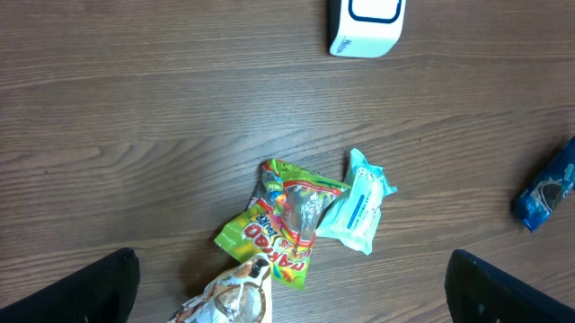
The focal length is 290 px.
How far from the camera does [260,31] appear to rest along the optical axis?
41.5cm

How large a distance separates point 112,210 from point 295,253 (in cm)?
23.9

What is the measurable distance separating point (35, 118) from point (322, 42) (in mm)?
392

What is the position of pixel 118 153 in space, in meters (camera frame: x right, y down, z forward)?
(-0.220, -0.011, 0.373)

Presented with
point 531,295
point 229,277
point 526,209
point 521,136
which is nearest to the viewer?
point 531,295

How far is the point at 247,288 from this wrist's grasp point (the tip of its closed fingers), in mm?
277

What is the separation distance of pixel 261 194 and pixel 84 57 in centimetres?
28.8

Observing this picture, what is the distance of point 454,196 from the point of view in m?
0.466

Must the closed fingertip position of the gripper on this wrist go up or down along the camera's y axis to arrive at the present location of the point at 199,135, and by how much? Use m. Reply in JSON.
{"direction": "up", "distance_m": 0.071}

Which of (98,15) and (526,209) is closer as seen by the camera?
(98,15)

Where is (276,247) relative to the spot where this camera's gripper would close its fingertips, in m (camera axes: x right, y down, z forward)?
(-0.015, 0.073, 0.273)

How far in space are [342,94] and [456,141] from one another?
0.207 m

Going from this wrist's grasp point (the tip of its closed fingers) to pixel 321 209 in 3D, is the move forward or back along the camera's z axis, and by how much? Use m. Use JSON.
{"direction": "forward", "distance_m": 0.277}

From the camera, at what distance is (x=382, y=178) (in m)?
0.403

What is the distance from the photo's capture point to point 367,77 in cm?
44.5

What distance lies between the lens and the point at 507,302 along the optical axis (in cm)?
6.4

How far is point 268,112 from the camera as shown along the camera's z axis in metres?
0.413

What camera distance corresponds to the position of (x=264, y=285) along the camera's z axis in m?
0.358

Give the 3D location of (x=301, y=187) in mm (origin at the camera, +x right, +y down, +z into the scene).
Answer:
(15, 31, 367)

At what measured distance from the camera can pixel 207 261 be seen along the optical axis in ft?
1.275

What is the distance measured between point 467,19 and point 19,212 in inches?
27.93

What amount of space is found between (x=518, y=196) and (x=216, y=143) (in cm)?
50.4

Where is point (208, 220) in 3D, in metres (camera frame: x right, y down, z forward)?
(-0.108, 0.078, 0.391)

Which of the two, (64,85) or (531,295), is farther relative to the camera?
(64,85)

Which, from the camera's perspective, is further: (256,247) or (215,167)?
(215,167)

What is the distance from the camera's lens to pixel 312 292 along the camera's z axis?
1.360 feet

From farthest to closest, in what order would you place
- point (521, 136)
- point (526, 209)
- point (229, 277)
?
point (521, 136) > point (526, 209) > point (229, 277)
